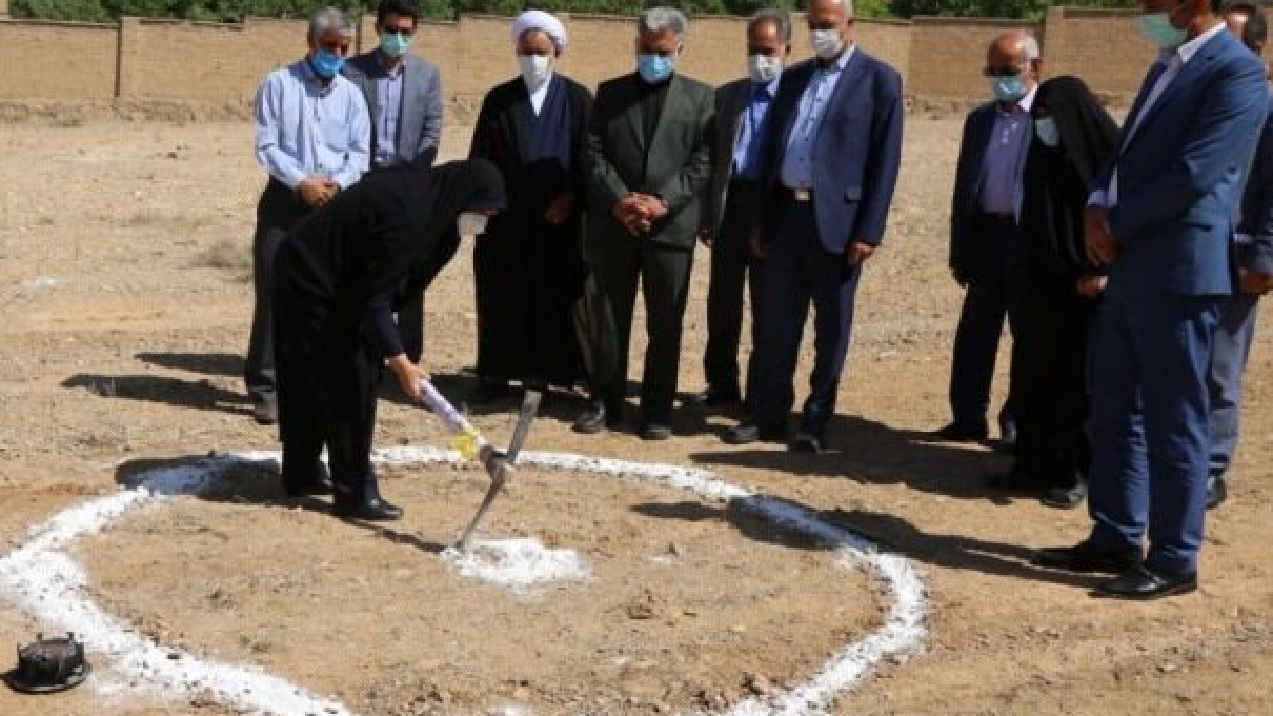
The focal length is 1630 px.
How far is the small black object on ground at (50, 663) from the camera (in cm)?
488.3
